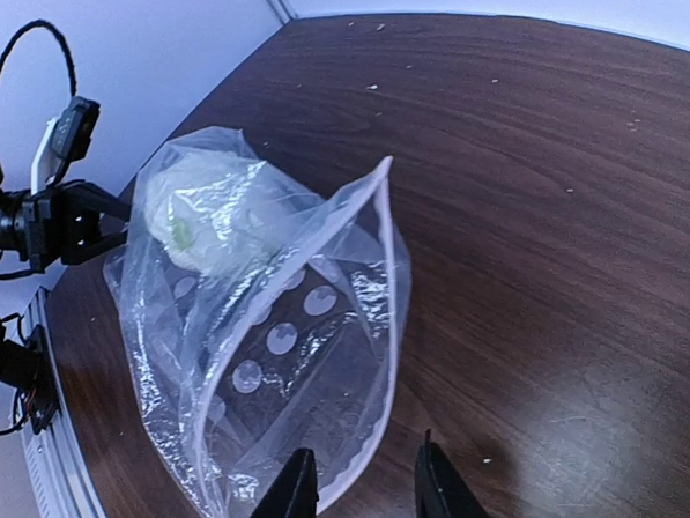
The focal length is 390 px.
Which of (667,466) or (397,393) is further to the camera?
(397,393)

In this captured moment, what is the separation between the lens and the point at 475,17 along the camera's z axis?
1.353 feet

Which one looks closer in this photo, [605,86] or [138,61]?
[605,86]

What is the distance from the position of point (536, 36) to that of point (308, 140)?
0.28m

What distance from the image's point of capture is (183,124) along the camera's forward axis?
610 millimetres

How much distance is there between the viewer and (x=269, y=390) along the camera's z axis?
0.853ft

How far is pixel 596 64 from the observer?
0.959 feet

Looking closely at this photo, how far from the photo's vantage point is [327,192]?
0.35m

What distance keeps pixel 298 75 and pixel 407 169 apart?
28.5cm

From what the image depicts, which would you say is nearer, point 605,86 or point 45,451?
point 605,86

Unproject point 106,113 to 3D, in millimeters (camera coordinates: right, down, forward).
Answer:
(-417, -250, 566)

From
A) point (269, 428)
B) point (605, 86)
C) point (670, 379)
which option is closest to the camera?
point (670, 379)

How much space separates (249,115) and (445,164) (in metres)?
0.32

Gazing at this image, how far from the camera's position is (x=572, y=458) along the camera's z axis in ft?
0.55

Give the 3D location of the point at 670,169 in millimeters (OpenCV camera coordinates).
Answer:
(240, -66, 214)

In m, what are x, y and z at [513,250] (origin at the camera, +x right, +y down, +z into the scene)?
(0.113, -0.006, 0.246)

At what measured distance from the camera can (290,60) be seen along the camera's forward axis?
0.55 meters

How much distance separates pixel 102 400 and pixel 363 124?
406mm

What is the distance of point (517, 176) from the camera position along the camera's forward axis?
0.27m

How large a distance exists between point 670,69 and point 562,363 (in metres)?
0.31

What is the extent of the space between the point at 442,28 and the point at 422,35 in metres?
0.03

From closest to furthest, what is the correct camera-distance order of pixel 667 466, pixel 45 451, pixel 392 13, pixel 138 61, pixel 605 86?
pixel 667 466, pixel 605 86, pixel 45 451, pixel 392 13, pixel 138 61

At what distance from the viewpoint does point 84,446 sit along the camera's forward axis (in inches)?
12.97
